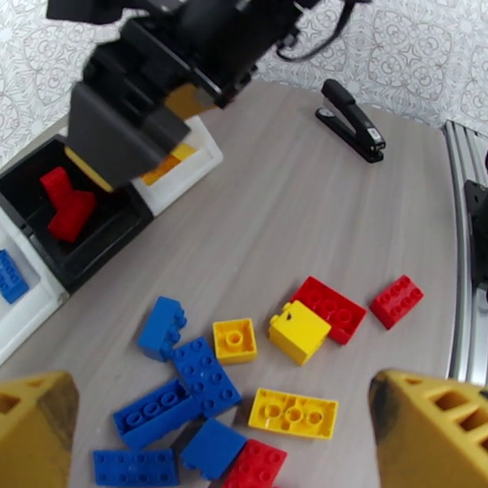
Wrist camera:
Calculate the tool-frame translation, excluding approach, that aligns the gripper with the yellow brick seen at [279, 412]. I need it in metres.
right by 0.045 metres, down by 0.134 metres

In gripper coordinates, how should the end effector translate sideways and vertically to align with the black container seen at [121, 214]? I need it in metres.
left by 0.097 metres, down by 0.050 metres

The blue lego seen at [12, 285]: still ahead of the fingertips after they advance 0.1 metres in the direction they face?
yes

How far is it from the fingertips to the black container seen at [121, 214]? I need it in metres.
around 0.266 metres

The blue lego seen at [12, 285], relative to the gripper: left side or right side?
left

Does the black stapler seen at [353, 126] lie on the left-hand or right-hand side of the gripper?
right

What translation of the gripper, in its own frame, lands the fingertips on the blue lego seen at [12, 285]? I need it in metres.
left by 0.220 metres, down by 0.105 metres, forward by 0.187 metres

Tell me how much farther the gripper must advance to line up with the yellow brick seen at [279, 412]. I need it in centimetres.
around 7.4 centimetres

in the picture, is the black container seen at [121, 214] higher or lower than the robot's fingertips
higher

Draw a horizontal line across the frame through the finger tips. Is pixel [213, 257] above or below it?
above

